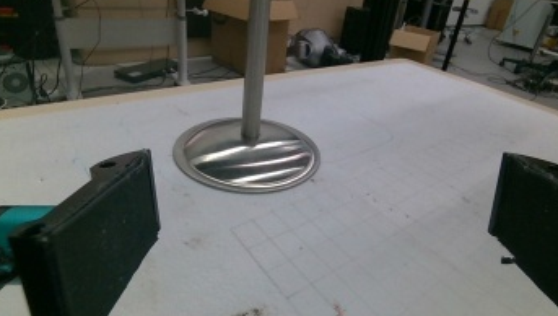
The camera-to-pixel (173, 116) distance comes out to 0.428 m.
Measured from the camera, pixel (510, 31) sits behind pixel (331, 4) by 0.518 m.
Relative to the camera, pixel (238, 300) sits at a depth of 0.220 m.
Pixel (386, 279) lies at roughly 0.244 m from the camera.
